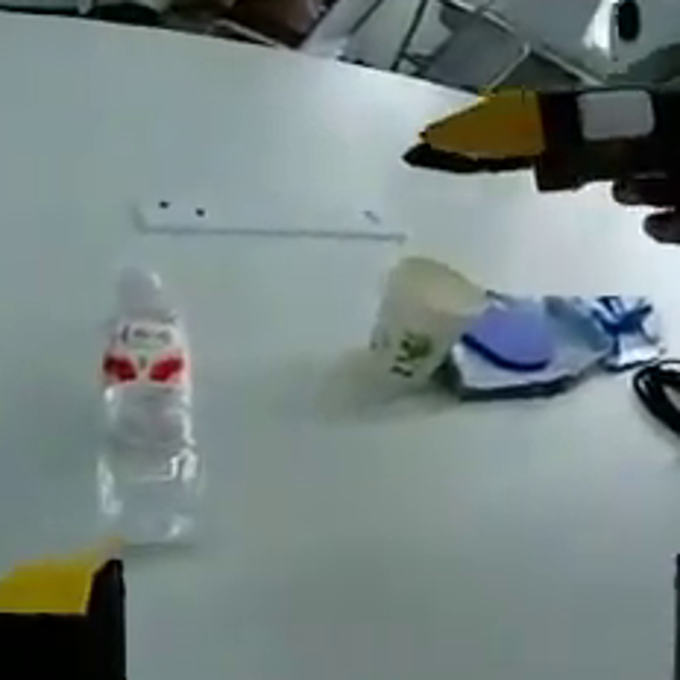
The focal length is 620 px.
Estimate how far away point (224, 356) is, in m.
0.414
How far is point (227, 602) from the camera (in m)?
0.273
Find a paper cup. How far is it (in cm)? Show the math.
Location: (432, 303)
Opposite edges: (379, 365), (453, 271)
Size in pixels = sqrt((453 - 379)^2 + (365 - 271)^2) = 120 px
Actual size ≈ 8.9 cm
Distance from the camera = focal length * actual size / size in pixels = 620 * 8.9 / 120 = 46.0 cm
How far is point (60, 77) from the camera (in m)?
0.656
